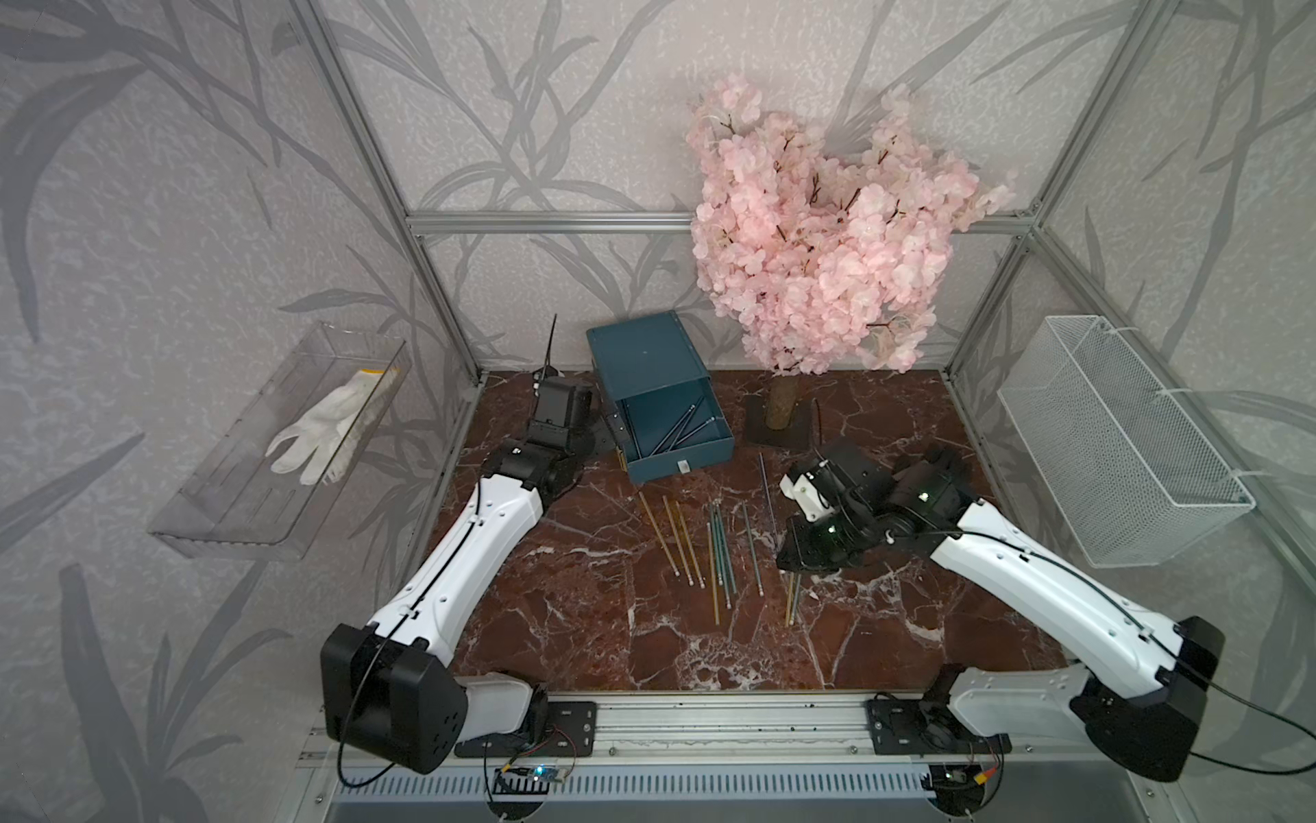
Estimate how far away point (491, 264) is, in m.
1.048
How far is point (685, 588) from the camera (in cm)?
89.2
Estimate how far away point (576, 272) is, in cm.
107.0
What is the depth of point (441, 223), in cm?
95.0
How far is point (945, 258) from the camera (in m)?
0.577
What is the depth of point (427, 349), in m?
1.082
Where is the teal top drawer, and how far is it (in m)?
(681, 429), 0.913 m
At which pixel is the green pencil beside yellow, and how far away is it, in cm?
(795, 611), 86.3 cm
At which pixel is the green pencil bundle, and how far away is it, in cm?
(722, 544), 93.7 cm
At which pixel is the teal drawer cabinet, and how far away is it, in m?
(669, 412), 0.932 m
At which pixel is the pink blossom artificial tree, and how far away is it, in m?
(816, 260), 0.635 m
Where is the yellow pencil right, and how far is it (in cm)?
(793, 579), 89.9 cm
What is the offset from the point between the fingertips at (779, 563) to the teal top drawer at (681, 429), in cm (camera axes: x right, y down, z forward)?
-14.2, -18.1, 20.4
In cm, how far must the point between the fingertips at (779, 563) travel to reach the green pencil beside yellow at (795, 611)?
20.7
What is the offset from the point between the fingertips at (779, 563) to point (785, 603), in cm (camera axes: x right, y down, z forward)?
3.8, 11.7, 16.3
